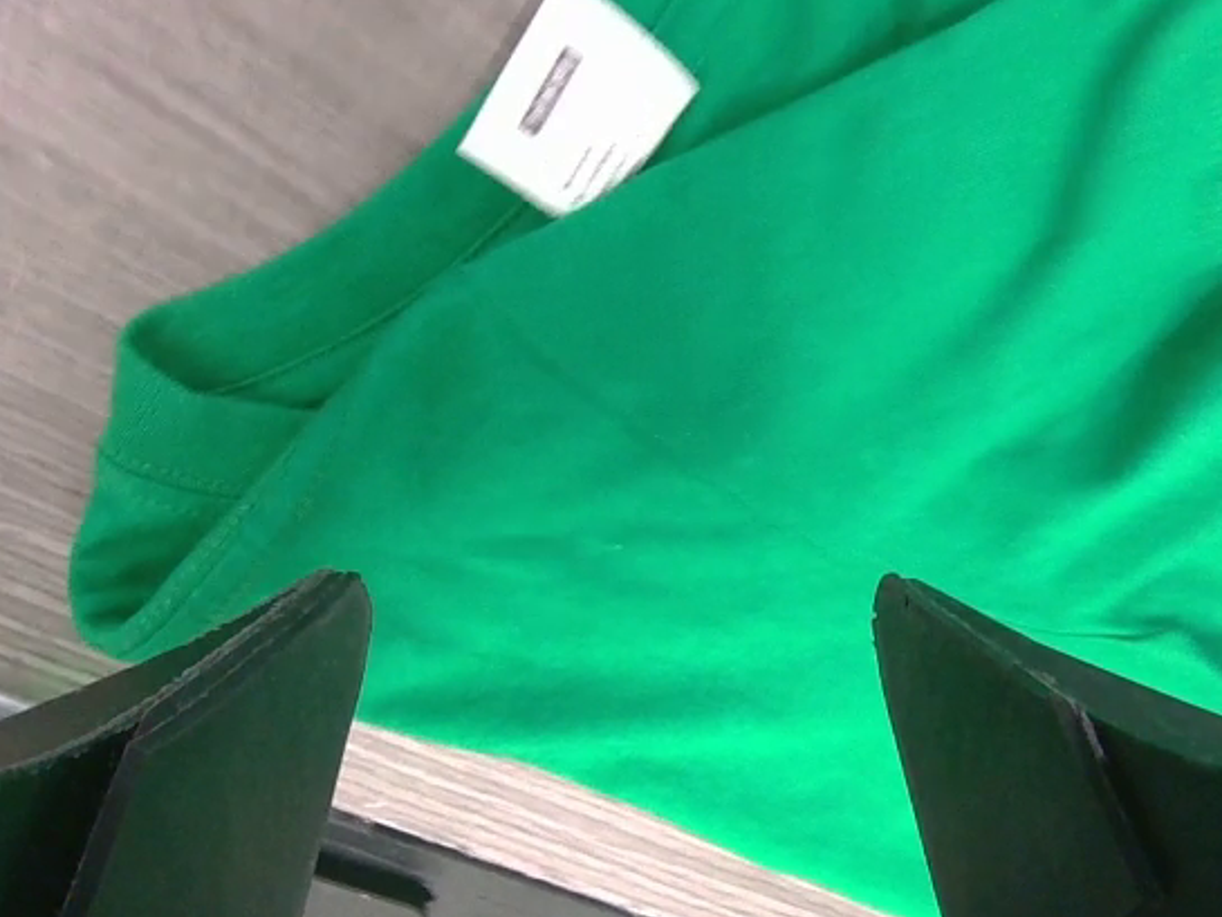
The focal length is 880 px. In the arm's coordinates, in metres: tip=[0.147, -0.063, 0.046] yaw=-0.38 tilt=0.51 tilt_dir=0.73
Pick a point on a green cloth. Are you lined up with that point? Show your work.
Green cloth: at (967, 299)
Going straight down, the gripper lands at: (576, 507)
Offset right in the picture ≈ 0.082 m
Offset up in the picture ≈ 0.040 m
Picture right, in the arm's axes = (cos(yaw), sin(yaw)) = (cos(-0.38), sin(-0.38)) = (0.929, -0.371)
Picture up, in the arm's axes = (-sin(yaw), cos(yaw)) = (0.371, 0.929)
Move = offset right * picture right + offset up * picture up = 0.082 * (0.929, -0.371) + 0.040 * (0.371, 0.929) = (0.091, 0.007) m
New position = tip + move = (0.147, -0.063) + (0.091, 0.007) = (0.238, -0.056) m
Length of the move = sqrt(0.091^2 + 0.007^2) = 0.091 m
Lined up (within 0.02 m)? 0.091 >= 0.02, so no
